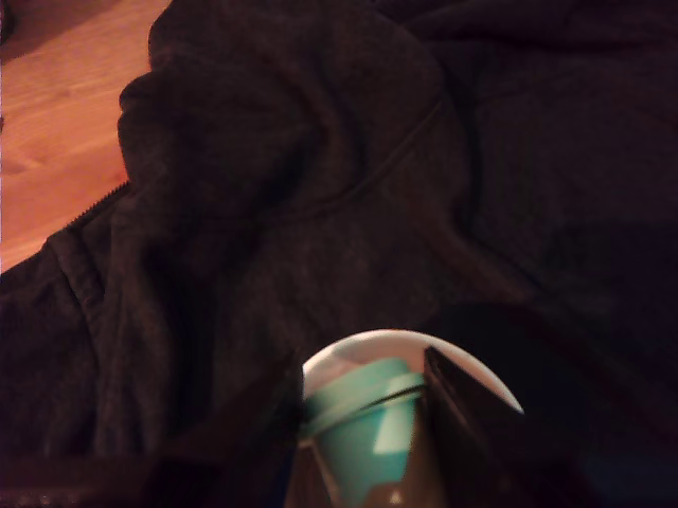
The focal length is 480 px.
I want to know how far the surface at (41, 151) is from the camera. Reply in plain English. In this image, the depth of the surface at (41, 151) is roughly 10.6 inches.
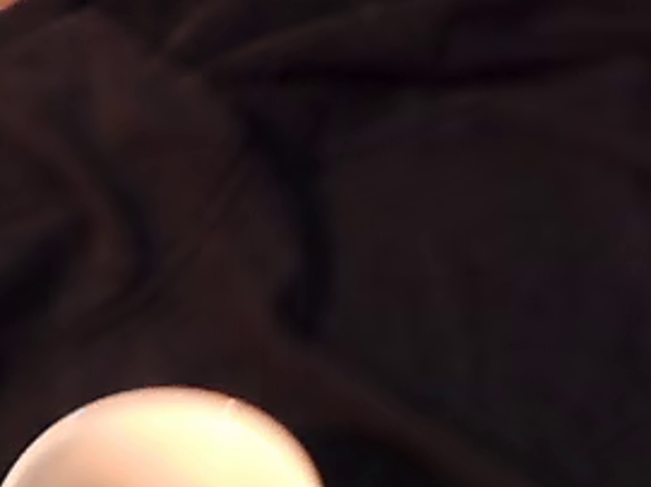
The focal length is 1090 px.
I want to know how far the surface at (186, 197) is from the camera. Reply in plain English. In this image, the depth of the surface at (186, 197) is roughly 16.4 inches.
